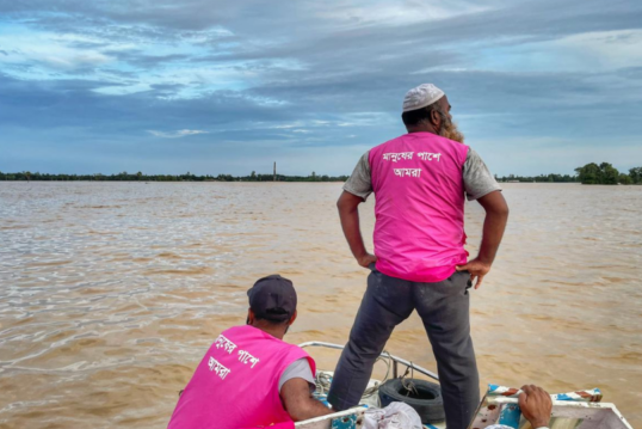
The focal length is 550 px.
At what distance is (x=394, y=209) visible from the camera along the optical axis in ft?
11.6

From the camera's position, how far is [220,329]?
787 cm

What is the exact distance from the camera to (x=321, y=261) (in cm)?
1366

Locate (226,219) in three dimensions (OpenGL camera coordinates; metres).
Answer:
(-4.45, -0.23, -25.74)

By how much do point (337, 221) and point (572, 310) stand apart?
16.4 meters

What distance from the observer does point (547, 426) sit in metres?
2.24

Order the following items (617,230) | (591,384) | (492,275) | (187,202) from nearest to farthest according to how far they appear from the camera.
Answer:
(591,384) < (492,275) < (617,230) < (187,202)

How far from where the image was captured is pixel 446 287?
3.37 meters

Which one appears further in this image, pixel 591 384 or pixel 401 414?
pixel 591 384

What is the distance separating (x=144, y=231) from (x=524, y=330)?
14708 mm

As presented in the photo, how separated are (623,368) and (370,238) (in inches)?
400

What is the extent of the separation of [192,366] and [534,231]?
698 inches

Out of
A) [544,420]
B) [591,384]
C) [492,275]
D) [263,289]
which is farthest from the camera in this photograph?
[492,275]

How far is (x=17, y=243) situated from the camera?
15.8 meters

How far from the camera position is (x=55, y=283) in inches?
411

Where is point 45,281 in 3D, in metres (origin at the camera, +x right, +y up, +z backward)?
(-5.30, -1.29, -10.64)

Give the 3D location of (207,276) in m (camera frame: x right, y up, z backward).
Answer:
(-2.38, -1.30, -11.47)

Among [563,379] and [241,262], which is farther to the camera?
[241,262]

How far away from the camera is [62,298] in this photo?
30.7 feet

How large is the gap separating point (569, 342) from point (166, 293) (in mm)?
6720

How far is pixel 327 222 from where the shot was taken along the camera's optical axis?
968 inches

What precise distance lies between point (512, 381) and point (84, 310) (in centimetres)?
644

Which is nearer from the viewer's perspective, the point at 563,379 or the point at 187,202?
the point at 563,379
